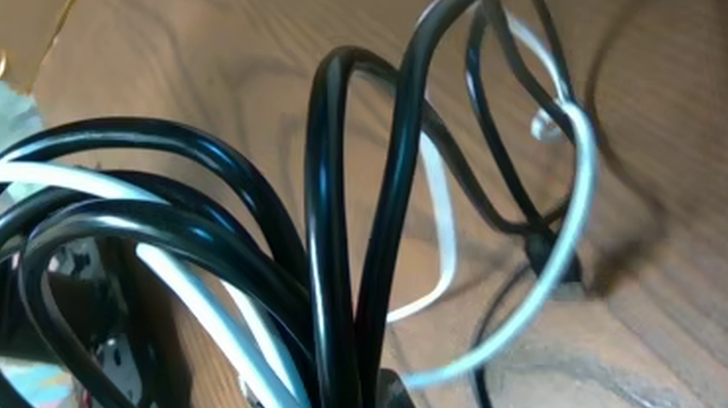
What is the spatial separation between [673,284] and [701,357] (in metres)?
0.025

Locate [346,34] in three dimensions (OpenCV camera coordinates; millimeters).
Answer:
(-11, -102, 386)

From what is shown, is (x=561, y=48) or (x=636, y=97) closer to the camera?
(x=636, y=97)

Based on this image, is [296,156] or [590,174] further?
[296,156]

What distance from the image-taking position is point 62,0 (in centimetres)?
83.3

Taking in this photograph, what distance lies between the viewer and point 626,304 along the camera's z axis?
0.225 metres

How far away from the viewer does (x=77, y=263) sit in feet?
1.559

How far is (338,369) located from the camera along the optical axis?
0.083m

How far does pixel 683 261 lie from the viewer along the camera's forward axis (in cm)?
21.8

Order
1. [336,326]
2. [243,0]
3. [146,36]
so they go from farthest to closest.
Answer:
[146,36], [243,0], [336,326]

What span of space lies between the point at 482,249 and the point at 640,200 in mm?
65

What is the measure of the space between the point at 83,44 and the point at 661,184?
70.8 centimetres

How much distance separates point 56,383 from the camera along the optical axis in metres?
0.410

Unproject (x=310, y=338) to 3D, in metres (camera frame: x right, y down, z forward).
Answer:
(-0.008, 0.019, 0.088)

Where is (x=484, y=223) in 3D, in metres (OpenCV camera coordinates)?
(0.050, 0.008, 0.276)

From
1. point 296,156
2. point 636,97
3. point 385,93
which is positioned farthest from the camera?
point 296,156

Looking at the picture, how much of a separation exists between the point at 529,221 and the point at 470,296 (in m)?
0.039

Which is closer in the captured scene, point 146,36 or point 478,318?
point 478,318

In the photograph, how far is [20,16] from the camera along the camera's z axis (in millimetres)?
816

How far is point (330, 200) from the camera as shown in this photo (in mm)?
86

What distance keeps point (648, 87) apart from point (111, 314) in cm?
34.9

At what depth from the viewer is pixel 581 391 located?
0.743 ft
